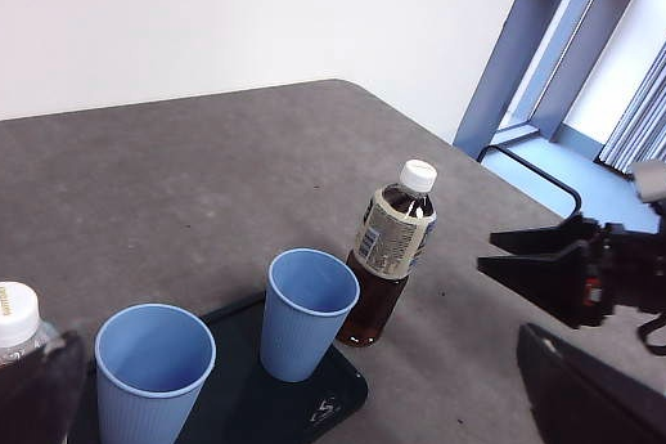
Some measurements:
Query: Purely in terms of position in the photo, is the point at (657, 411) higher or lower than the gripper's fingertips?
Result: lower
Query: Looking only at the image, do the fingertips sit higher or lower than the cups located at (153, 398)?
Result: higher
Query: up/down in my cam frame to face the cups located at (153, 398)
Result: down
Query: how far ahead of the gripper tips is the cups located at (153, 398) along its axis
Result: 8.5 inches
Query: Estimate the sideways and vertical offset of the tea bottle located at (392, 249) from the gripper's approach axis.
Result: 3.3 inches to the right / 6.4 inches down
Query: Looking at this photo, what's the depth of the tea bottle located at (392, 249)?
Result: 21.7 inches
